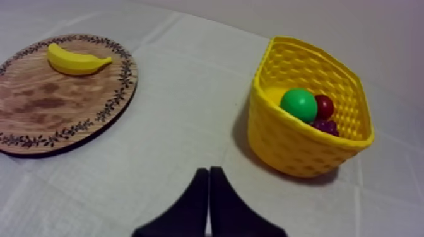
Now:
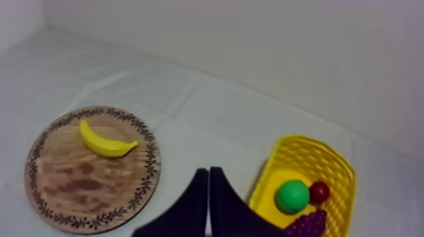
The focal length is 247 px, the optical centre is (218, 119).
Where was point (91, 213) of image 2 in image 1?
[49, 130]
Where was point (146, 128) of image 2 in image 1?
[121, 48]
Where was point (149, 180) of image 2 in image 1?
[124, 91]
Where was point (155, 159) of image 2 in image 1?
[131, 72]
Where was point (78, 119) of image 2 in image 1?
[47, 46]
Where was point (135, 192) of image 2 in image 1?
[106, 104]
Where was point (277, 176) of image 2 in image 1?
[272, 92]
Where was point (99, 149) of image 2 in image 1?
[67, 63]
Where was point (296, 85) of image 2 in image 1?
[278, 19]
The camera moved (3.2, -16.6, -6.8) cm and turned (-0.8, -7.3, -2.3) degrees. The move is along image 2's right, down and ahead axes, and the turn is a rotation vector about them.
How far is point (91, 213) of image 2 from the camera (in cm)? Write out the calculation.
Same point in image 1: (49, 130)
Lens distortion: too large to triangulate
Depth by eye ~ 37.3 cm
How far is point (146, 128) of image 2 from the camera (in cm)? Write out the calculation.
Same point in image 1: (121, 48)
Lens distortion: too large to triangulate
Depth by eye ~ 50.9 cm
